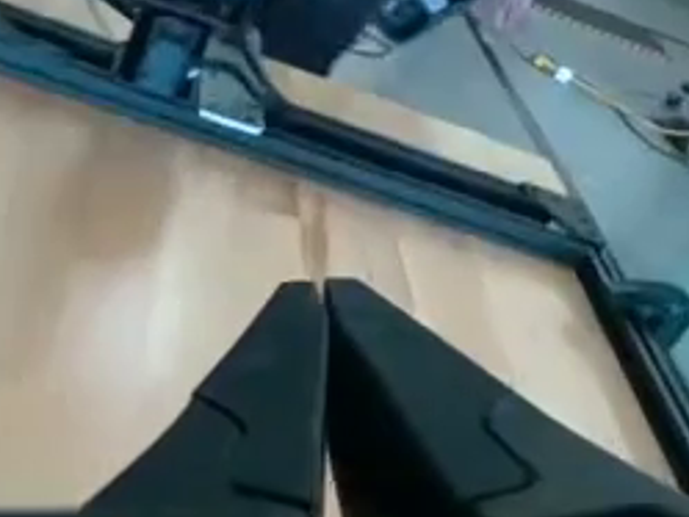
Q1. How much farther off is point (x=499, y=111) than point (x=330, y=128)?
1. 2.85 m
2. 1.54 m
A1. 1. 2.85 m

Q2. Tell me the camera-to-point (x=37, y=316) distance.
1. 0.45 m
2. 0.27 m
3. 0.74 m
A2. 1. 0.45 m

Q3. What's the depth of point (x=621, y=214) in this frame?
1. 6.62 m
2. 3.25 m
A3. 2. 3.25 m

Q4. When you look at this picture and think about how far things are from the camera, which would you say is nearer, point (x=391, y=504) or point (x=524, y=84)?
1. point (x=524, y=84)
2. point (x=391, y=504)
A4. 2. point (x=391, y=504)

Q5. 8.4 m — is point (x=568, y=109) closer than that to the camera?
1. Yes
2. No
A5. 1. Yes

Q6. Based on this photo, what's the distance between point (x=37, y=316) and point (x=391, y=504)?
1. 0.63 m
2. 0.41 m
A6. 2. 0.41 m

